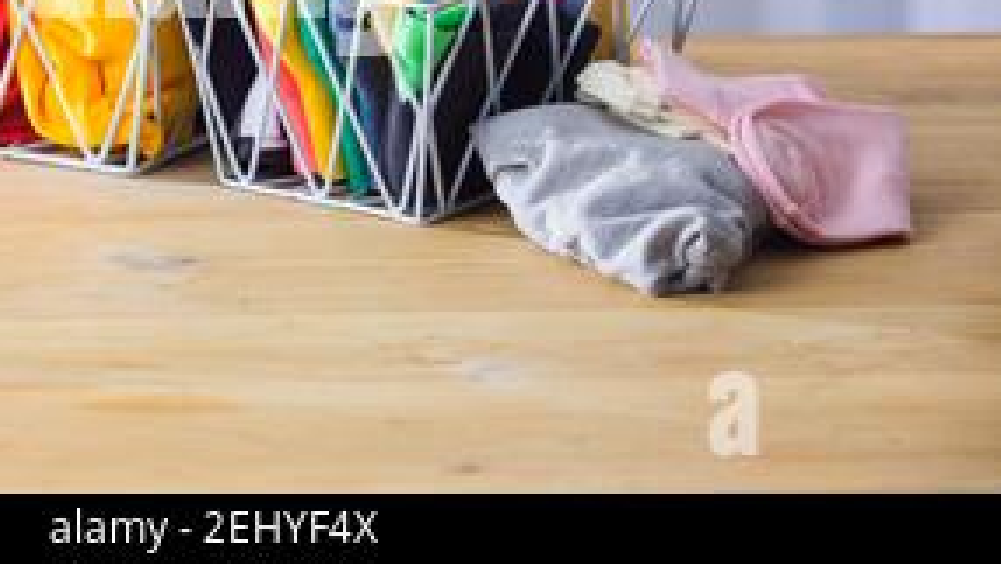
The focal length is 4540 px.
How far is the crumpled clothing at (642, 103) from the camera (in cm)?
220.4
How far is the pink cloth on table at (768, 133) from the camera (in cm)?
219.4
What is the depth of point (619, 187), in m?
2.131
